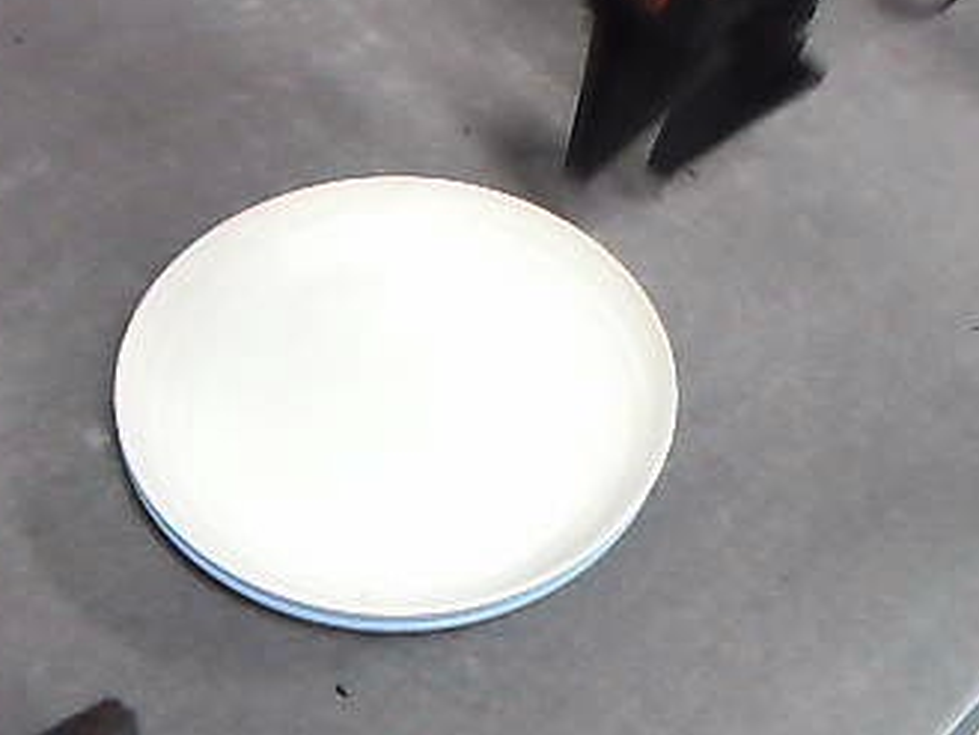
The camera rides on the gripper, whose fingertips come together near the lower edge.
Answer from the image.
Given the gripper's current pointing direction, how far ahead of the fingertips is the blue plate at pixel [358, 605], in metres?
0.305 m.
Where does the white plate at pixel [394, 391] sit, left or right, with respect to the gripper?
Left.
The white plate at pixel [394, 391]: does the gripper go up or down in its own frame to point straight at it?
Down.
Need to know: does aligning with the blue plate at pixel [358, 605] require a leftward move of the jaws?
Yes.
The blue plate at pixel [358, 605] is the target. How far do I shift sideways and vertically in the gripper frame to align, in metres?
Left 0.099 m, down 0.156 m.
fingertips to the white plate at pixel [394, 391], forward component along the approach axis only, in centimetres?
38.1 cm.
